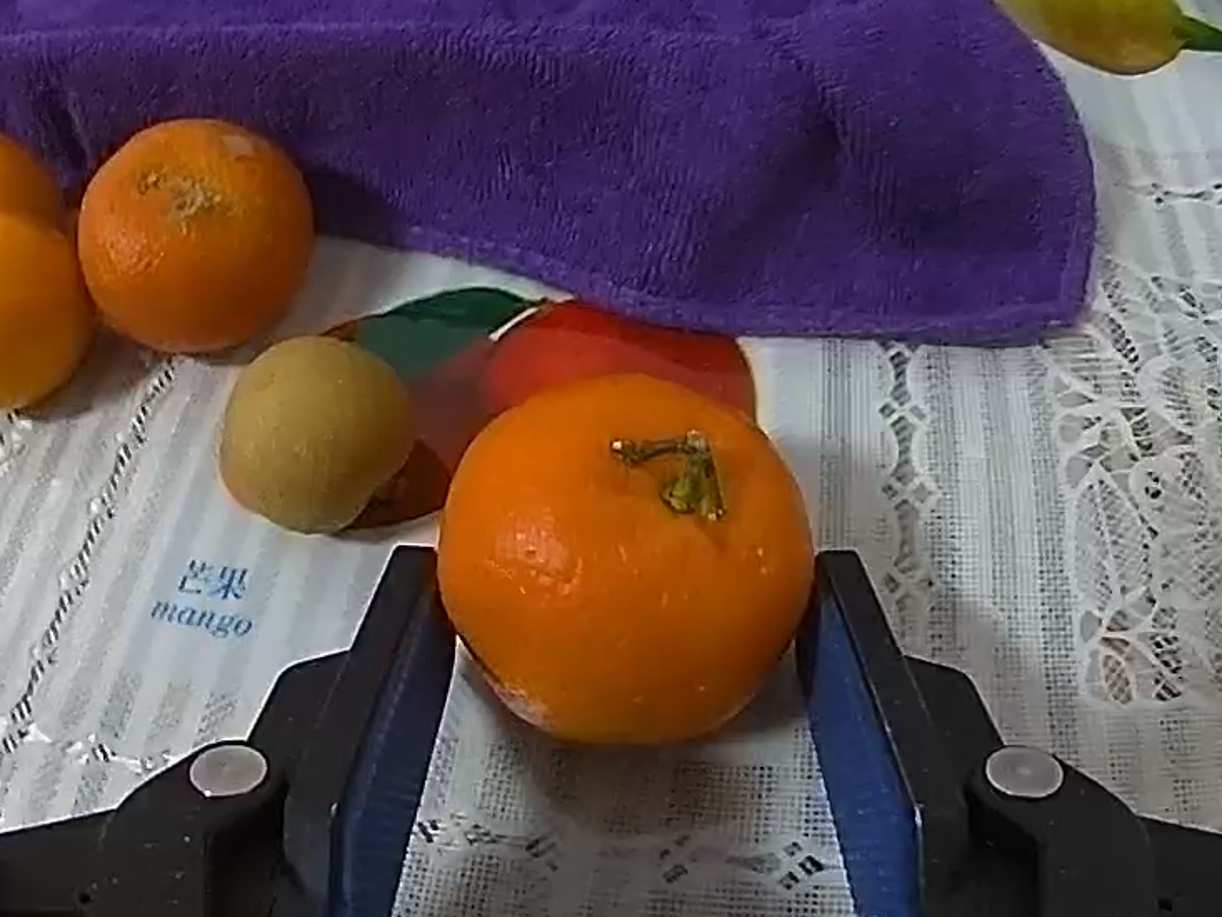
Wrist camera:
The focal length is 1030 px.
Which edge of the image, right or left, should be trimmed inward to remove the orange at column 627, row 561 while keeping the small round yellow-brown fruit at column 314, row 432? right
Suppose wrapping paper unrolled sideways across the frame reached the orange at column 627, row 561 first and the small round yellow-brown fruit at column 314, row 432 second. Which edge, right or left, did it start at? right
